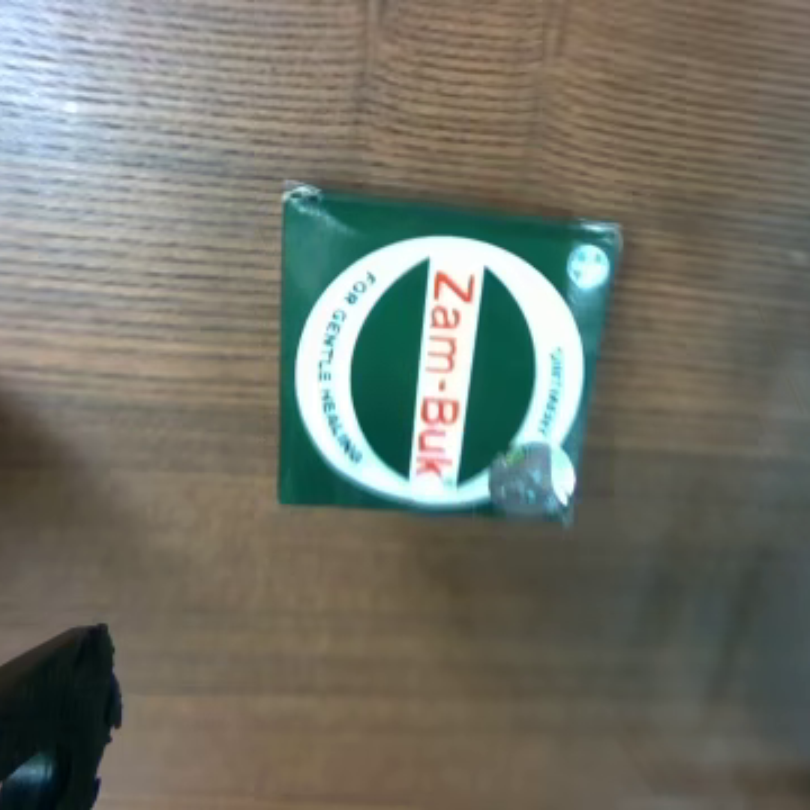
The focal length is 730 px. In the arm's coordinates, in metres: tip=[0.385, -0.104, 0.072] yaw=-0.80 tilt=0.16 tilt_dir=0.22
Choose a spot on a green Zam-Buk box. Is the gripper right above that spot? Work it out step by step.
Green Zam-Buk box: at (442, 302)
Where the gripper would land: (445, 475)
Offset right in the image ~ -0.001 m
Offset up in the image ~ 0.037 m
Image right, in the arm's axes = (cos(yaw), sin(yaw)) = (cos(-0.80), sin(-0.80)) = (0.697, -0.717)
Image up, in the arm's axes = (-sin(yaw), cos(yaw)) = (0.717, 0.697)
Move = offset right * image right + offset up * image up = -0.001 * (0.697, -0.717) + 0.037 * (0.717, 0.697) = (0.026, 0.027) m
Goal = tip + move = (0.385, -0.104) + (0.026, 0.027) = (0.411, -0.077) m
Distance to move = sqrt(0.026**2 + 0.027**2) = 0.037 m
Lined up (within 0.02 m)? 0.037 >= 0.02, so no
